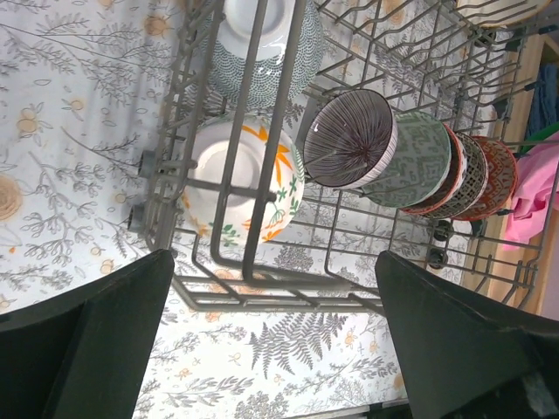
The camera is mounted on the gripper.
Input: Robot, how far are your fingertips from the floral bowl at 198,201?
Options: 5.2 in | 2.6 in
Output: 5.2 in
